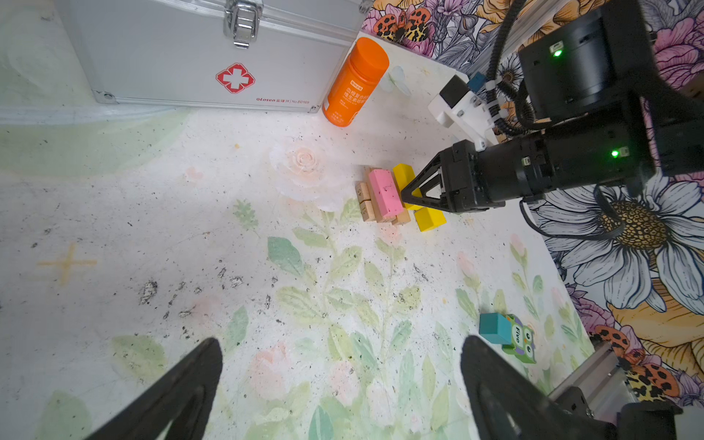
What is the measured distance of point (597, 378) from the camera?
46.8 cm

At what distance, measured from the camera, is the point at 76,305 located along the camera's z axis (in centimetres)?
19.0

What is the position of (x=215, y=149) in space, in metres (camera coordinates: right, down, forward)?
(-0.148, -0.067, 0.287)

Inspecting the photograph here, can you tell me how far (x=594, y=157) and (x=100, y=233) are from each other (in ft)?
1.36

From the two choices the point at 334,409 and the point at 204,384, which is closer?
the point at 204,384

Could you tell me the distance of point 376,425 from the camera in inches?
10.18

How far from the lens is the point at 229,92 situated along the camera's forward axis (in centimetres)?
29.2

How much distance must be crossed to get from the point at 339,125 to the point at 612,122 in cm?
30.1

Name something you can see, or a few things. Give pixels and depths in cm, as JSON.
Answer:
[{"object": "pink plank", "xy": [384, 193], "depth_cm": 32.7}, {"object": "orange bottle", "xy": [355, 82], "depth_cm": 32.9}]

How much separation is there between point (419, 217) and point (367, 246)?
11.0 centimetres

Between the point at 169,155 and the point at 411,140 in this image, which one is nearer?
the point at 169,155

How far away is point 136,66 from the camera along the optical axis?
0.751 feet

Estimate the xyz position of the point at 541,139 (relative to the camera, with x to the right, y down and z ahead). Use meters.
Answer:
(0.178, -0.060, 0.222)

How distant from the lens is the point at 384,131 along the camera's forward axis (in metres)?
0.45

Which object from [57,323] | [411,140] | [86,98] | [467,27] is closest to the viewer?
[57,323]

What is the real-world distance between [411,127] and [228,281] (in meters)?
0.41

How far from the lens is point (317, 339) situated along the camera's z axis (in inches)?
10.34

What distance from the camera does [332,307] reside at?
0.28 metres
